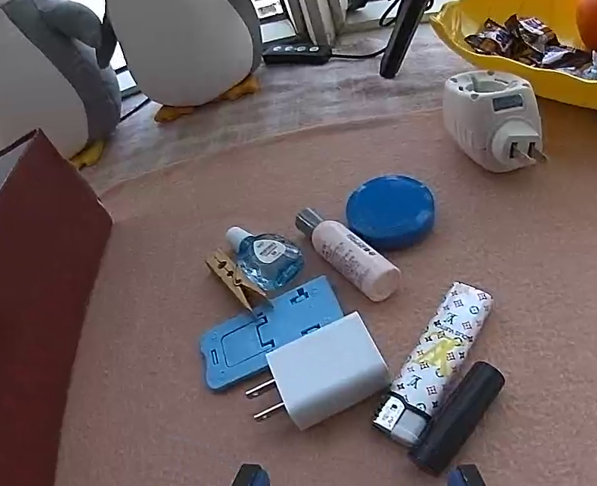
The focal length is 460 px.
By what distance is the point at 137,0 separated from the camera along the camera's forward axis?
0.347 m

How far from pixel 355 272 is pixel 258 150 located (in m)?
0.160

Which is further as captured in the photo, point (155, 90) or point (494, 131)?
point (155, 90)

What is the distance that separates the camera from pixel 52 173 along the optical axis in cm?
28.1

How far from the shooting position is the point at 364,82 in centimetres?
37.7

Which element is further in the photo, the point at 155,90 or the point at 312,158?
the point at 155,90

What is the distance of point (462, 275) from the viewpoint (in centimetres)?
22.9

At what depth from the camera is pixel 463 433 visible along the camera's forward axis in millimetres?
166

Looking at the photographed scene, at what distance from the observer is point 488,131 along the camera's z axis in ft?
0.816

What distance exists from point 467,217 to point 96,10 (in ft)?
1.300

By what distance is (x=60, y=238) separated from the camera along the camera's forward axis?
280 mm

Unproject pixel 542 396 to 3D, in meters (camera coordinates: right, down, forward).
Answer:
(0.108, 0.064, 0.175)

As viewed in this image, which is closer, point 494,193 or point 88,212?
point 494,193

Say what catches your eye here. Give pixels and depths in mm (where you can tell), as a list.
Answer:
- white plug adapter [494, 124]: 246 mm
- blue phone stand [257, 342]
- wooden clothespin [230, 279]: 253 mm
- small white bottle [355, 263]: 228 mm
- patterned lighter [442, 360]: 191 mm
- blue lid [391, 209]: 254 mm

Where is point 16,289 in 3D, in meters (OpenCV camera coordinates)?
(-0.163, 0.016, 0.232)

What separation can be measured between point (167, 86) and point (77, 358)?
25.5cm

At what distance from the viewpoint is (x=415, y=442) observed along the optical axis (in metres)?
0.171

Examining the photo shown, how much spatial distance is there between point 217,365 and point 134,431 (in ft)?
0.198
